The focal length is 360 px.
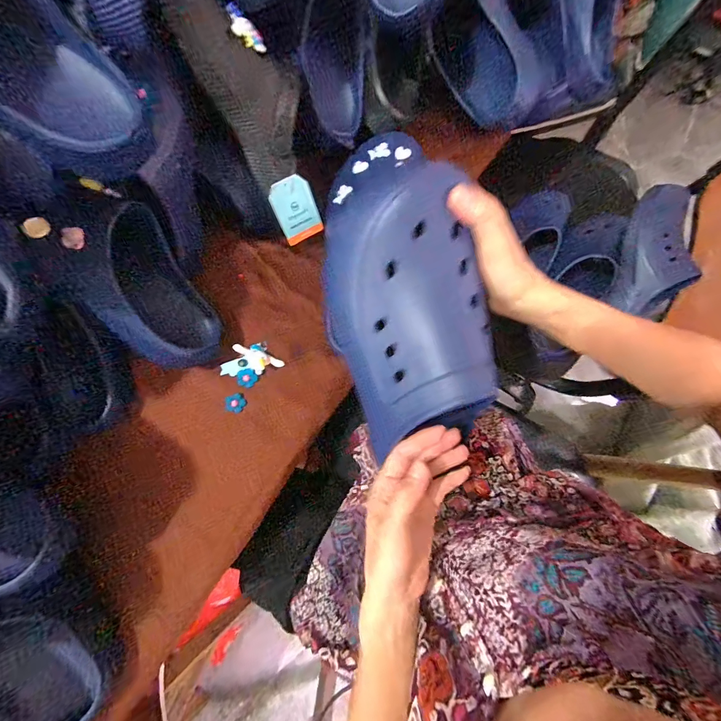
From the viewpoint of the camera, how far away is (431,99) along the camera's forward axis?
532mm

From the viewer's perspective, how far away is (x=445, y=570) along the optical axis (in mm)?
333

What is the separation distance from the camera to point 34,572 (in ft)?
1.252

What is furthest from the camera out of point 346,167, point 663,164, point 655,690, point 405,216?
point 663,164

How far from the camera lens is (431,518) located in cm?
31.9

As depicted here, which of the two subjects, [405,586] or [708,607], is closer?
[708,607]

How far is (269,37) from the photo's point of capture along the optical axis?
38.0 centimetres

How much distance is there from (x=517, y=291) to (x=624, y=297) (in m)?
0.430

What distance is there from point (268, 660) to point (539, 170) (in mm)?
1464

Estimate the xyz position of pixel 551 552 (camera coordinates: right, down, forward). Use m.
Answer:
(0.134, 0.134, 0.249)

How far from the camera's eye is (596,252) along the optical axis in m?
0.601

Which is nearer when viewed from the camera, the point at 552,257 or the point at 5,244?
the point at 5,244

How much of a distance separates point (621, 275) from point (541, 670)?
0.582 metres

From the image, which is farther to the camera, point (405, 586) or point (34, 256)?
point (34, 256)

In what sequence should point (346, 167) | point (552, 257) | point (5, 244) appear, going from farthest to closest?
point (552, 257) → point (346, 167) → point (5, 244)

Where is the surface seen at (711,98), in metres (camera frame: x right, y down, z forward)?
(1.293, -0.964, 1.312)

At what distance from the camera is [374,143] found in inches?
19.14

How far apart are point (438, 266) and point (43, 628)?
1.762 feet

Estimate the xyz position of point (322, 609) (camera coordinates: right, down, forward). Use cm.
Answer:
(-5.0, 33.1, 48.0)

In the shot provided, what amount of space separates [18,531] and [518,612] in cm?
47.5

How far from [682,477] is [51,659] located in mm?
716

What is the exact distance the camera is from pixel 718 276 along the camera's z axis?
1043 millimetres

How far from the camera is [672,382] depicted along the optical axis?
1.039ft
